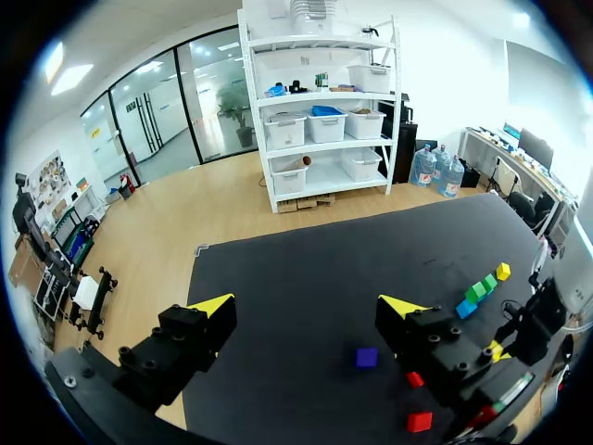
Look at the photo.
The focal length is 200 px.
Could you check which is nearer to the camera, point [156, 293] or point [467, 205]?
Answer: point [467, 205]
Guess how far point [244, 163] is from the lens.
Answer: 2.61 meters
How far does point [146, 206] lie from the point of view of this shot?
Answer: 2.07 meters
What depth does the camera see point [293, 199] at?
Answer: 1.75 meters
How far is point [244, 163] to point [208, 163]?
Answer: 0.74 meters
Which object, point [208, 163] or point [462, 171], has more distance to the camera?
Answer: point [208, 163]
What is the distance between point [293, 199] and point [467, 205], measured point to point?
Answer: 1.42 meters
